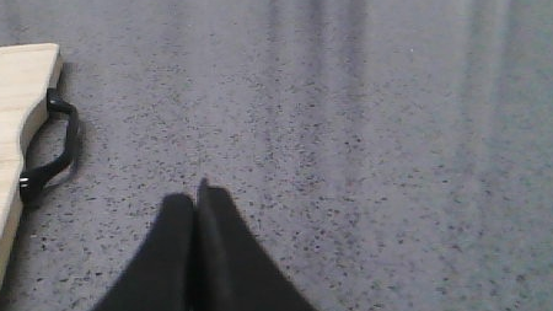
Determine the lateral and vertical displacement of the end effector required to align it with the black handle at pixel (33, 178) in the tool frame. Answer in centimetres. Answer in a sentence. The sideways and vertical offset from the gripper's axis to the black handle at pixel (33, 178) is 7.9 centimetres to the left and 8.0 centimetres down.
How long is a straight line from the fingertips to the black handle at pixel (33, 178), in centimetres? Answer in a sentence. The black handle at pixel (33, 178) sits 19.1 centimetres from the gripper's fingertips.
